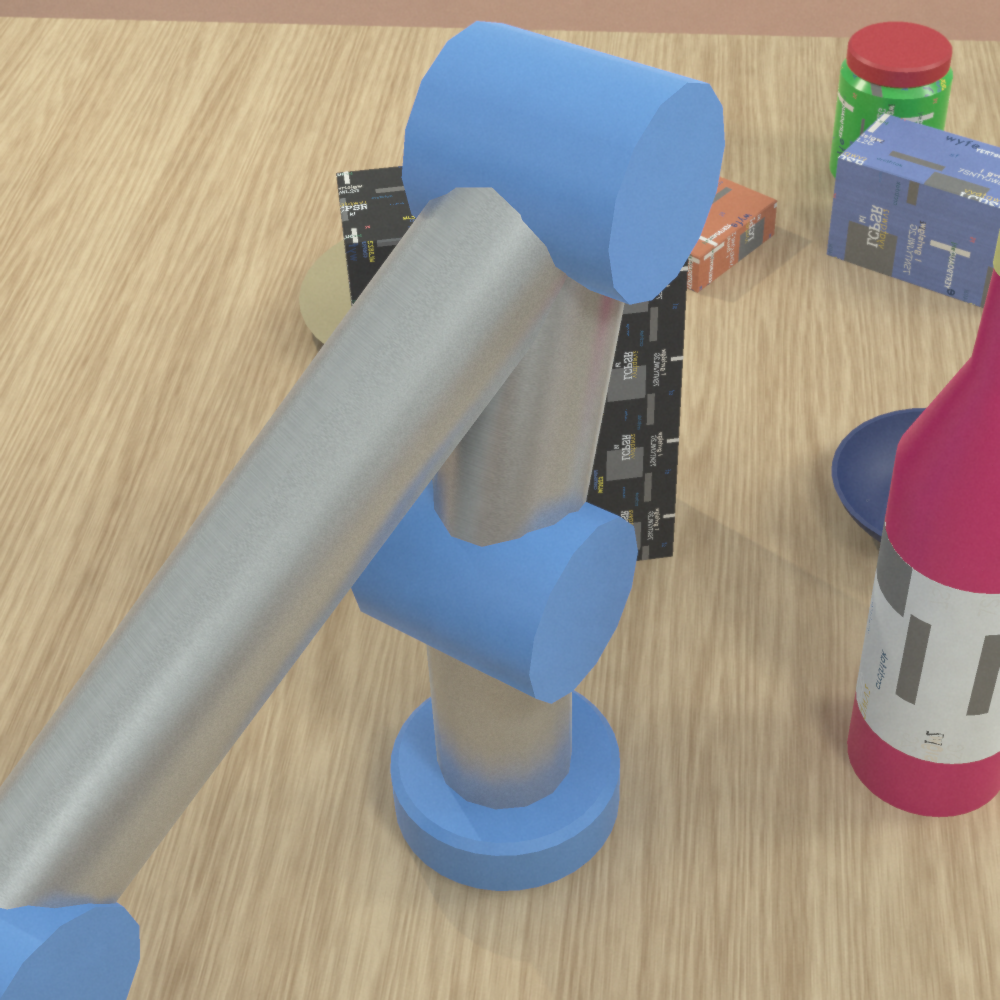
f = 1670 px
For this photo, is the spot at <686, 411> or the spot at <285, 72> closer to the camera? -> Looks like the spot at <686, 411>.
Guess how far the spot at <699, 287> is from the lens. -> Estimated at 108.6 cm.
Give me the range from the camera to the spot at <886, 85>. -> Roughly 110.1 cm from the viewpoint.
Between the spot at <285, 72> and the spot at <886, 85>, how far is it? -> Roughly 48.4 cm.
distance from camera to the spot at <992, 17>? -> I'd estimate 265.6 cm.
